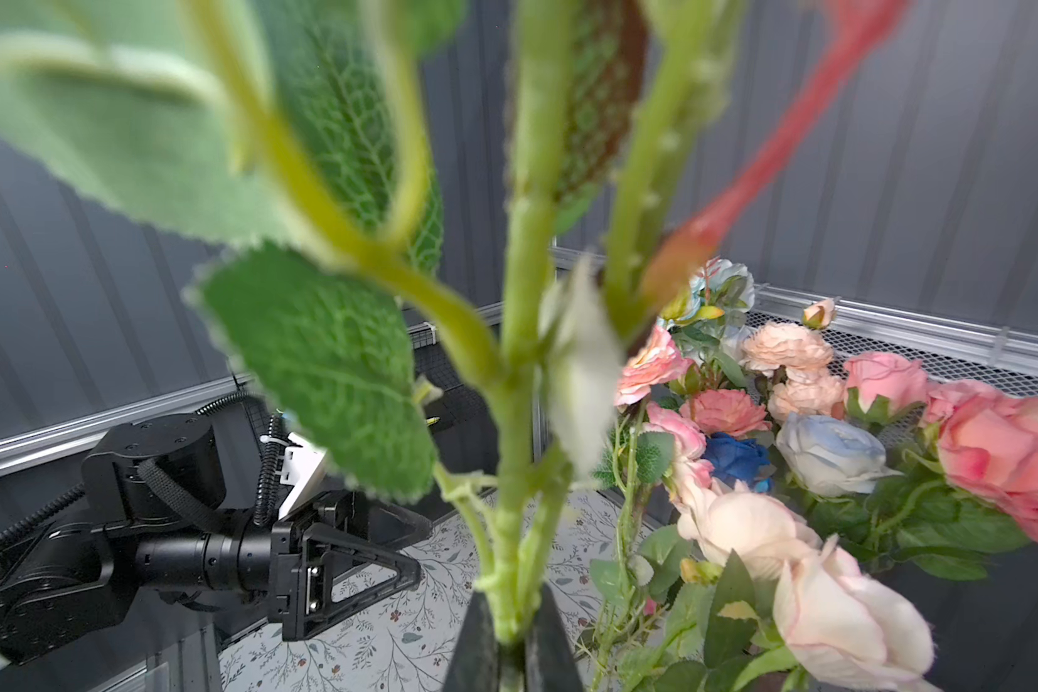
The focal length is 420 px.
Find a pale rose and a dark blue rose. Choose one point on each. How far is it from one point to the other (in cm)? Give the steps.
Pale rose: pixel (852, 628), depth ~ 18.8 cm
Dark blue rose: pixel (735, 456), depth ~ 29.5 cm
Offset in the image plane ~ 5.1 cm
Depth offset = 29.5 - 18.8 = 10.7 cm
Distance = sqrt(offset in the image plane**2 + depth offset**2) = sqrt(5.1**2 + 10.7**2) = 11.9 cm
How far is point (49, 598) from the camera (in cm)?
25.4
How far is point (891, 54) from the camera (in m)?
0.417
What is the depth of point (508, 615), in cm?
8.1
